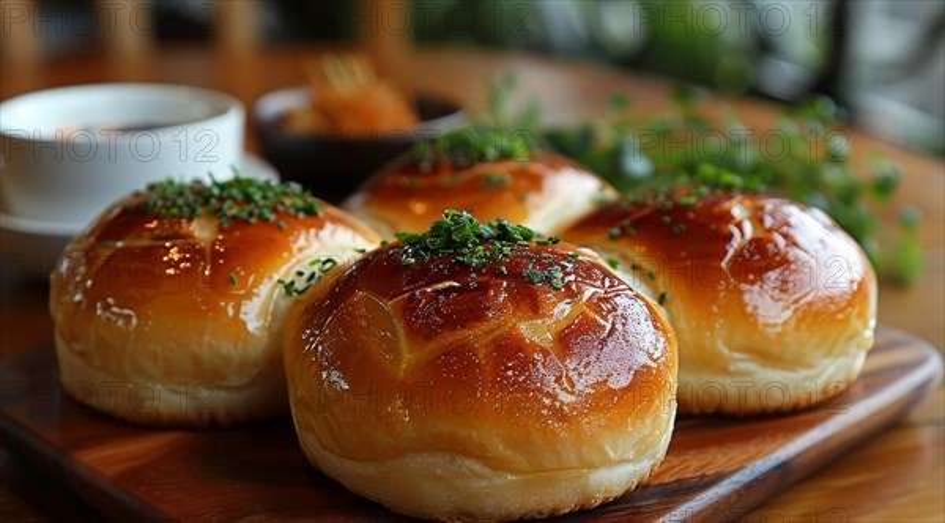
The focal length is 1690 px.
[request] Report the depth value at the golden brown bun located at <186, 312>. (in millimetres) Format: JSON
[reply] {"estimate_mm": 537}
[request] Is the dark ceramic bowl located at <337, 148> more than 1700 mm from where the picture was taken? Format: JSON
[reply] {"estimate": false}
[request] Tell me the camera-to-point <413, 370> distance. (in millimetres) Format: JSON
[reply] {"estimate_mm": 491}
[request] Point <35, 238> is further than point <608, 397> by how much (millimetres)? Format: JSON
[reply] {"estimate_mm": 155}
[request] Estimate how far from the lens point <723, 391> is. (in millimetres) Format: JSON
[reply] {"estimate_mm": 546}
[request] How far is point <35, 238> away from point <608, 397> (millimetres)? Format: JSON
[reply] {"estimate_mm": 262}
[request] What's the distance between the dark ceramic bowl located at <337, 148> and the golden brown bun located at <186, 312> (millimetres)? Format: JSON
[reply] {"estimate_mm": 212}
